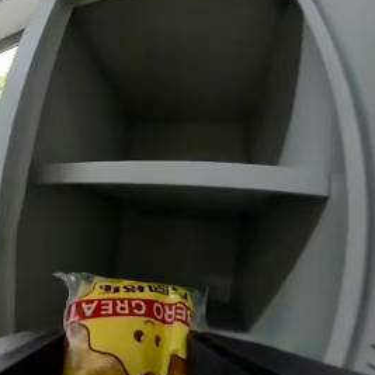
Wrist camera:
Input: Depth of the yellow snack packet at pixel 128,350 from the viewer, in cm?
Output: ~6.9 centimetres
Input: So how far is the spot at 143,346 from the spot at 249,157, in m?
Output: ~0.464 metres
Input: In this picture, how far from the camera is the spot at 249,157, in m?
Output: ~0.491 metres
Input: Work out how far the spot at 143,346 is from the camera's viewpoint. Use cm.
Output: ~7.3 centimetres
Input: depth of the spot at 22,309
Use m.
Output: ~0.132 metres
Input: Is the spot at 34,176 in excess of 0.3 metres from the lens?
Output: no
